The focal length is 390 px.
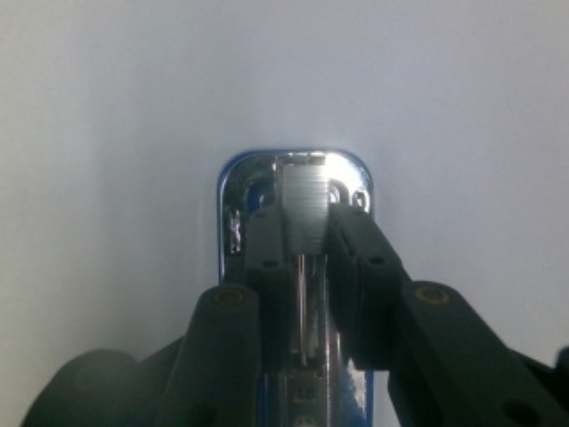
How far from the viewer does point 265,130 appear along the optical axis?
0.149 meters

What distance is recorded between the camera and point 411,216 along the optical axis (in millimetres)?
149

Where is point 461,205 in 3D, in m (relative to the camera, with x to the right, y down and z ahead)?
(0.067, -0.003, 0.150)

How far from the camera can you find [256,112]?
0.491 feet

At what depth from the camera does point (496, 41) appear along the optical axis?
0.498 ft

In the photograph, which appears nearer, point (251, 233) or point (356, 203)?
point (251, 233)

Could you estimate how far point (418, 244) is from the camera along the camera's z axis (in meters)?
0.149

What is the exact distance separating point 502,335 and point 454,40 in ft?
0.377

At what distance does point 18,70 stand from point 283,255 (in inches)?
5.58

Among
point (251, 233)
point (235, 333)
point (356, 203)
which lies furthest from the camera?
point (356, 203)

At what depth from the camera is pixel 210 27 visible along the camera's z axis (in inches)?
5.92

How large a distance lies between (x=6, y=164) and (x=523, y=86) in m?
0.204

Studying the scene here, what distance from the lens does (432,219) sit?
149 mm

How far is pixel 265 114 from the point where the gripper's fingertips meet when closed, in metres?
0.059

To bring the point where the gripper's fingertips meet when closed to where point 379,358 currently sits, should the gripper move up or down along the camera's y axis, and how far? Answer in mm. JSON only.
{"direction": "down", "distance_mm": 22}

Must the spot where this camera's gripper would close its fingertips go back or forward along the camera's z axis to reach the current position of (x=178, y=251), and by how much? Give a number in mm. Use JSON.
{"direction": "forward", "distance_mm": 35}

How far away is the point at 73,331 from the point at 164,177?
0.069 m

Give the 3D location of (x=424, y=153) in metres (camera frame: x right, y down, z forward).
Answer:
(0.053, -0.023, 0.150)

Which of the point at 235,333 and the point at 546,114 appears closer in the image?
the point at 235,333

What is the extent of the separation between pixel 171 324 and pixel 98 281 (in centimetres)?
3.3

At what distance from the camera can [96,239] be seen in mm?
147

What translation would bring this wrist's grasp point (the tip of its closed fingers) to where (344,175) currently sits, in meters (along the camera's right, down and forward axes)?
(0.014, -0.019, 0.014)

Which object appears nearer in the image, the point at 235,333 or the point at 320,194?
the point at 235,333

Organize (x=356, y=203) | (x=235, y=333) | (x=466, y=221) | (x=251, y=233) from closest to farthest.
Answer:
(x=235, y=333) → (x=251, y=233) → (x=356, y=203) → (x=466, y=221)

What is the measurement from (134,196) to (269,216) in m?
0.075

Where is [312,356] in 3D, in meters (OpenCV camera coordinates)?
(0.008, 0.040, 0.109)

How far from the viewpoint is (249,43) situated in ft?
0.494
